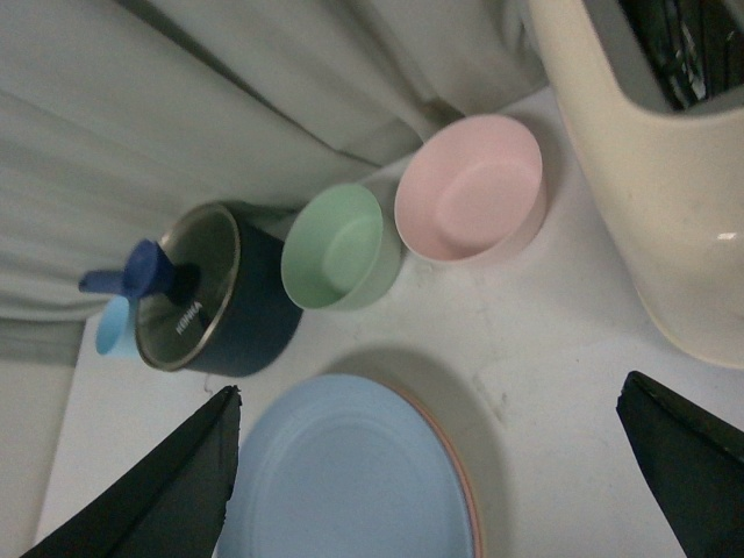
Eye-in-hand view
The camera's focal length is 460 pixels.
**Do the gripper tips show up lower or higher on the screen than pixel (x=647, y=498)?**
higher

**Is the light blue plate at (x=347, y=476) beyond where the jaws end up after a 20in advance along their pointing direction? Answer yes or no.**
no

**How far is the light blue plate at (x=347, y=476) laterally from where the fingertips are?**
1.1in left

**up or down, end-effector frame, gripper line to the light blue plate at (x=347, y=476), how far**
9.4in down

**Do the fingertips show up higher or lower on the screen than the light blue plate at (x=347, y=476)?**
higher

